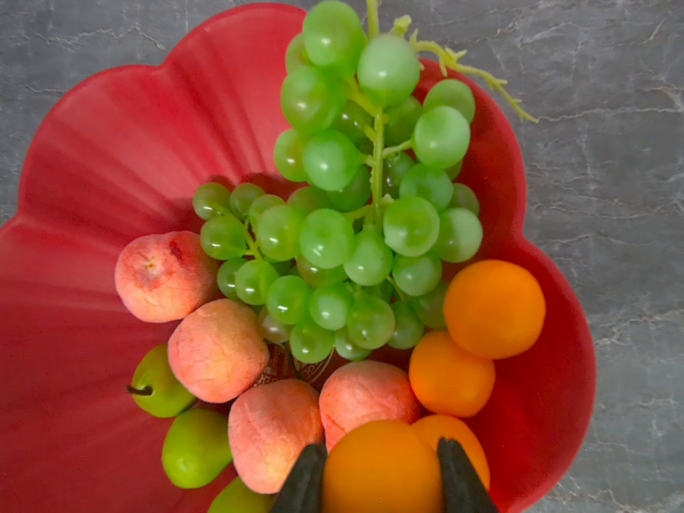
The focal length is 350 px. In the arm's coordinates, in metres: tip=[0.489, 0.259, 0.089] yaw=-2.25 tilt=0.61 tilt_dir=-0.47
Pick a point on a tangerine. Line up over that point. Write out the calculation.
Tangerine: pixel (380, 482)
Going straight down, the gripper lands at: (382, 460)
Gap right in the picture ≈ 0.002 m
Gap up in the picture ≈ 0.003 m
Picture right, in the arm's axes = (cos(yaw), sin(yaw)) = (cos(-2.25), sin(-2.25)) = (-0.628, -0.778)
Picture up, in the arm's axes = (-sin(yaw), cos(yaw)) = (0.778, -0.628)
Move = gap right · picture right + gap up · picture up = 0.002 · (-0.628, -0.778) + 0.003 · (0.778, -0.628) = (0.001, -0.003) m
Goal = tip + move = (0.489, 0.259) + (0.001, -0.003) = (0.490, 0.256) m
Distance to move = √(0.001² + (-0.003)²) = 0.003 m
Lined up to begin with (within 0.02 m)? 0.003 < 0.02, so yes
